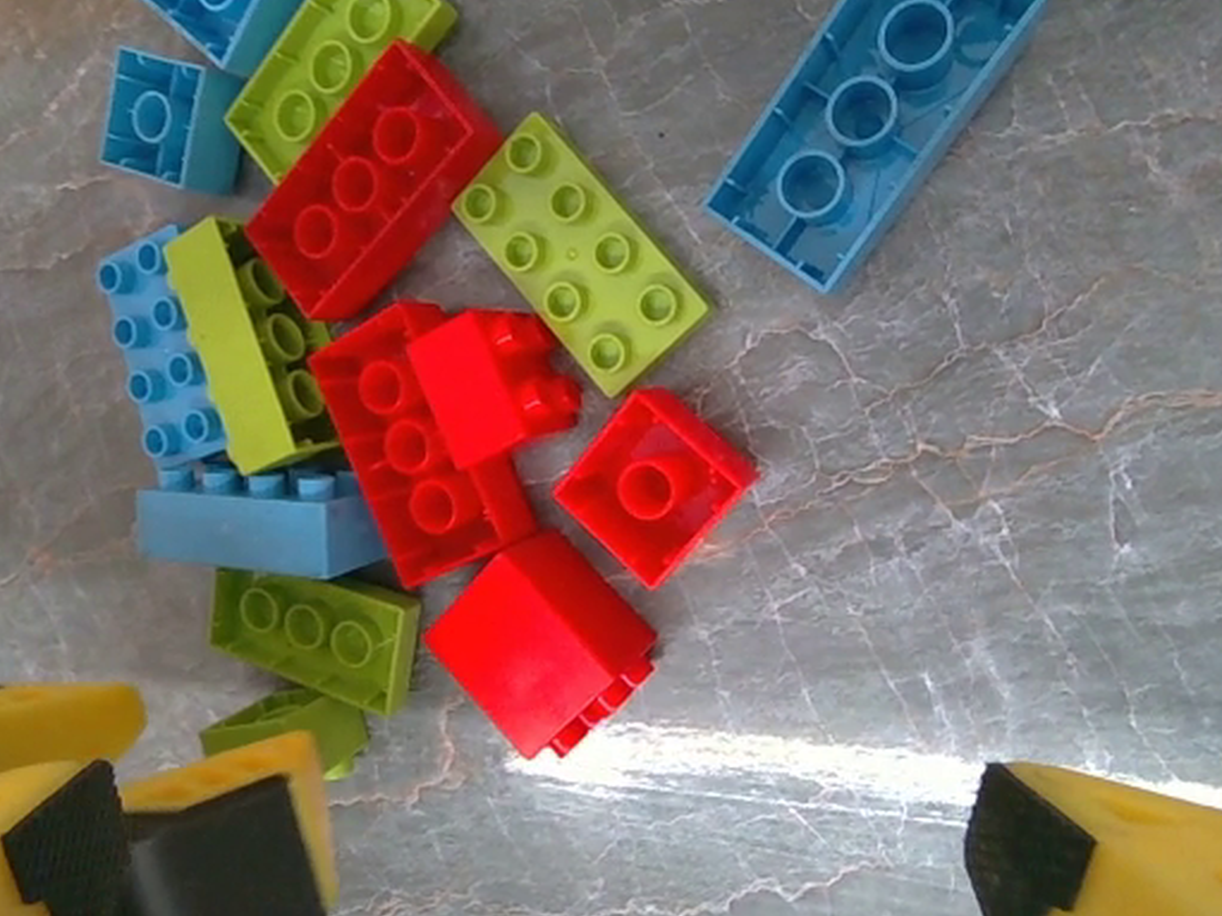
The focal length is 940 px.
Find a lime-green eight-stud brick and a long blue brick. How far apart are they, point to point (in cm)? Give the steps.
Lime-green eight-stud brick: at (544, 216), depth ~ 22.1 cm
Long blue brick: at (300, 522), depth ~ 23.3 cm
Gap in the image plane ~ 9.5 cm
Depth gap = 23.3 - 22.1 = 1.2 cm
Total distance = sqrt(gap in the image plane**2 + depth gap**2) = sqrt(9.5**2 + 1.2**2) = 9.6 cm
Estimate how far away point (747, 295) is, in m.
0.213
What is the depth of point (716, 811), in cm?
22.9
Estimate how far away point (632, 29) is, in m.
0.217
